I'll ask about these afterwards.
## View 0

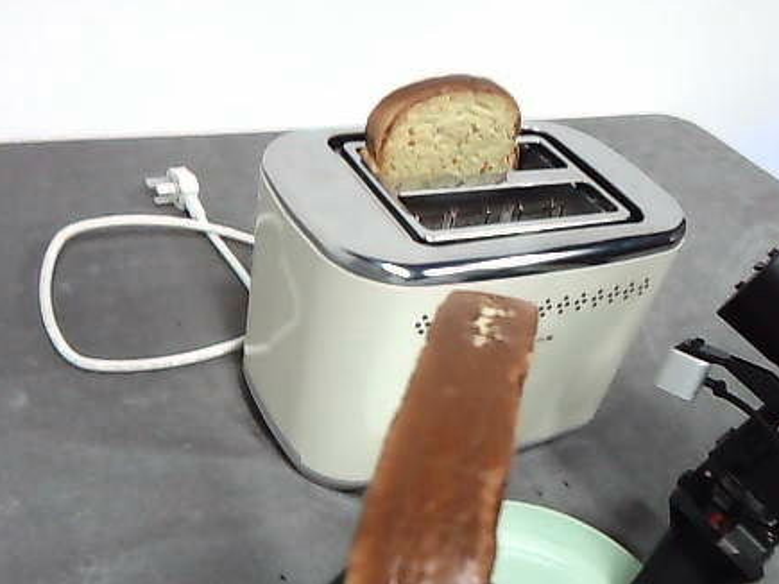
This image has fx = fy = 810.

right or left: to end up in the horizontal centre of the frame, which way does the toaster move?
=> Left.
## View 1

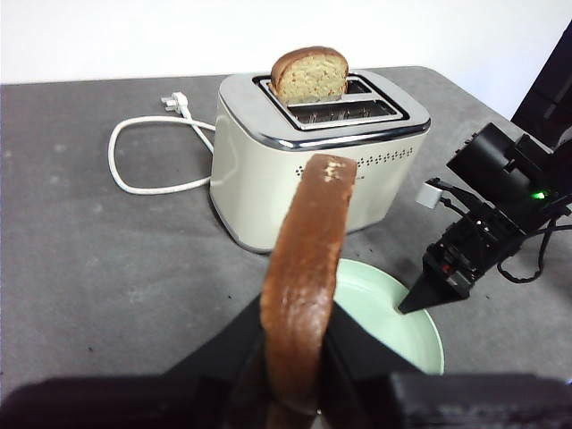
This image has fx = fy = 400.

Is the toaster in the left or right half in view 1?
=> Right.
